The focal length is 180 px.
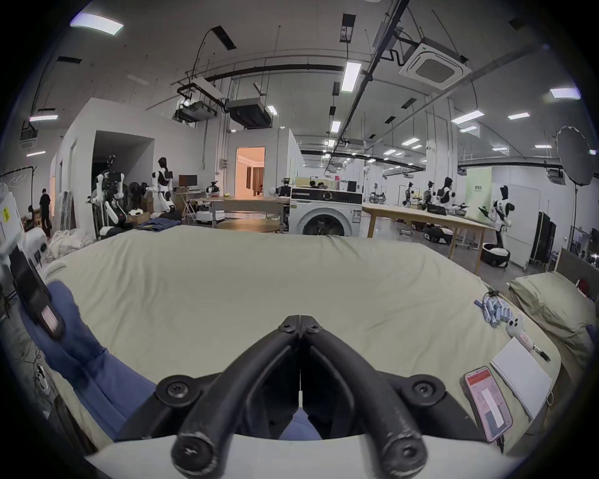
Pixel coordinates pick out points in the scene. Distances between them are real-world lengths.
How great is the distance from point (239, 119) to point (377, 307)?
6.15m

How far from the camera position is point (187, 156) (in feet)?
15.35

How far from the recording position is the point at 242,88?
511.3cm

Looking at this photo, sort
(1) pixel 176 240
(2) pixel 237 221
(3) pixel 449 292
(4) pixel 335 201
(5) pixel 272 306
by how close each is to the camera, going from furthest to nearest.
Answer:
(2) pixel 237 221 → (4) pixel 335 201 → (1) pixel 176 240 → (3) pixel 449 292 → (5) pixel 272 306

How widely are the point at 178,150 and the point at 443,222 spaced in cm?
646.9

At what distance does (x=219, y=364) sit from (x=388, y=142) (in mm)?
9398

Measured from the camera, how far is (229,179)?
6.14 meters

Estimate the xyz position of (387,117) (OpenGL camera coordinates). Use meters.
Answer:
(4.515, 6.299, -7.002)

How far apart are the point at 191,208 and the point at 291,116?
22.567 ft

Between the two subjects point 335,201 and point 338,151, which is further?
point 338,151

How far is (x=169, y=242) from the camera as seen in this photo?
71.2cm

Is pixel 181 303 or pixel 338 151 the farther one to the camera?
pixel 338 151

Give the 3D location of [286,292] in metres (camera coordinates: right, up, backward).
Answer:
(-0.033, -0.134, -0.436)

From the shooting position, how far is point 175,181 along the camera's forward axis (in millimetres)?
4392

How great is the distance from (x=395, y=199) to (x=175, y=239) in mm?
7724

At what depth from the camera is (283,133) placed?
223.45 inches

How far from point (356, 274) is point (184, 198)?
5095 millimetres

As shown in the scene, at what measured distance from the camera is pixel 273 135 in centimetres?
568.3

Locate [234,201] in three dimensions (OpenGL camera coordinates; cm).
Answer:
(-58.9, 34.9, -152.5)

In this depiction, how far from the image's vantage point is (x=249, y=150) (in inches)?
243.10

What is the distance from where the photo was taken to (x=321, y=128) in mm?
7661

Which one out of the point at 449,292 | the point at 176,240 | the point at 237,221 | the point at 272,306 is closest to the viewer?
the point at 272,306

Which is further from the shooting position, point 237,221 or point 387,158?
point 387,158
